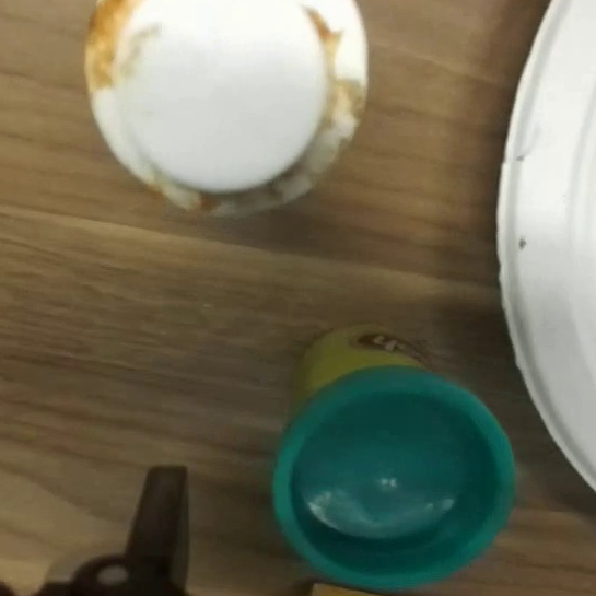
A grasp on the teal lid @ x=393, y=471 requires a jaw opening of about 4.9 cm.
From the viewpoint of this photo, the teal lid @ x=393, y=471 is 17.3 cm away.
